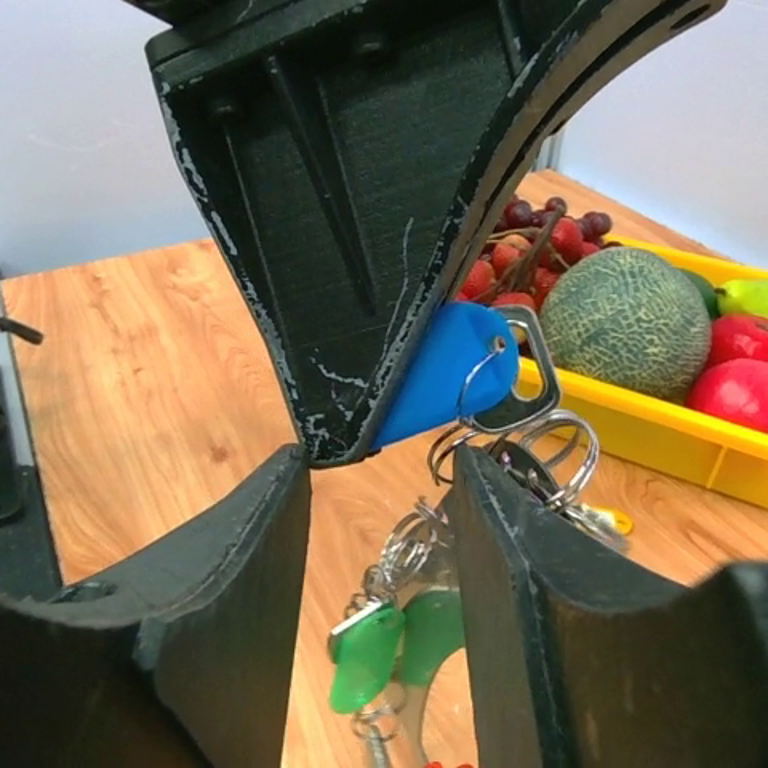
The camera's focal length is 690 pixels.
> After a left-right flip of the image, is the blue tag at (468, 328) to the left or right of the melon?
right
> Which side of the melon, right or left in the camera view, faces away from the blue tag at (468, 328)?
right
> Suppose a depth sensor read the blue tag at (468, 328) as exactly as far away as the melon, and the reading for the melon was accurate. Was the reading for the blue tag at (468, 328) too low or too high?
too high
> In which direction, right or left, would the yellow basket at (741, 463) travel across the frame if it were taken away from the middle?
right
